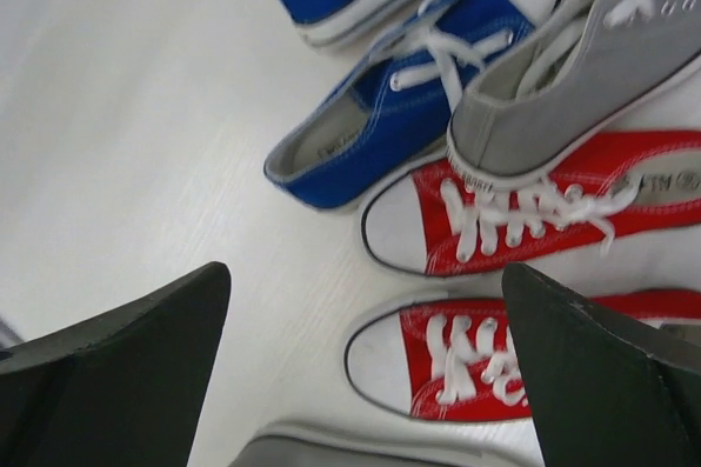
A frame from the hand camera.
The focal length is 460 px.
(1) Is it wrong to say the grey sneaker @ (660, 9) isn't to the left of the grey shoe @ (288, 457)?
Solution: no
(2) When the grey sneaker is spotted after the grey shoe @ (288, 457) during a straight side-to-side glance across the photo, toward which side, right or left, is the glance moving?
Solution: right
